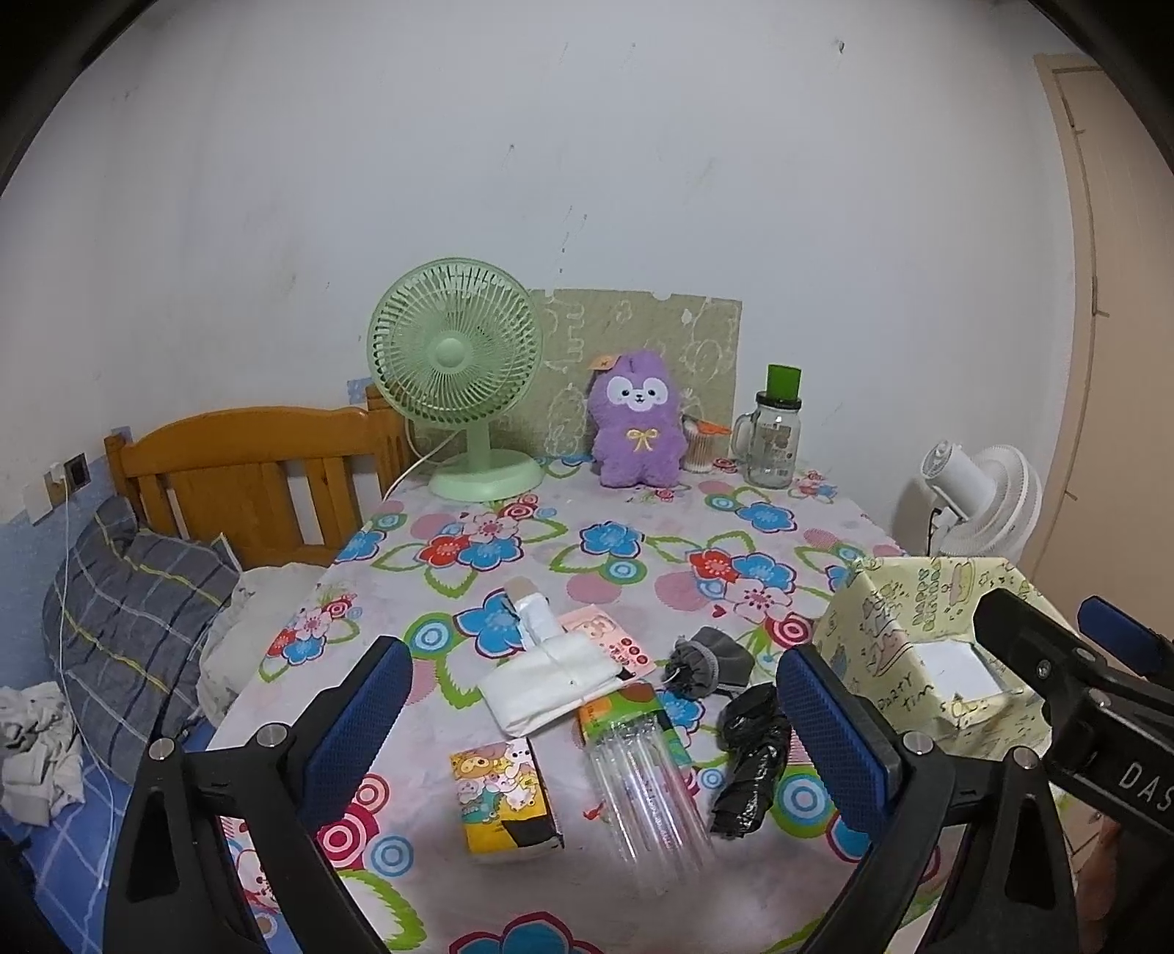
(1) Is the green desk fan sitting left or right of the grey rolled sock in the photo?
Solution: left
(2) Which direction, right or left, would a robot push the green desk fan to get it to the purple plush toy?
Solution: right
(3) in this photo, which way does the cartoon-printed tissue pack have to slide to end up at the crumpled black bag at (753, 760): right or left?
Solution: right
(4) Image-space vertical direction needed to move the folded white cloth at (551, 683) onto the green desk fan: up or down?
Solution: up
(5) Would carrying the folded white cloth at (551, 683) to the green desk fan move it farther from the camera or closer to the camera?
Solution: farther
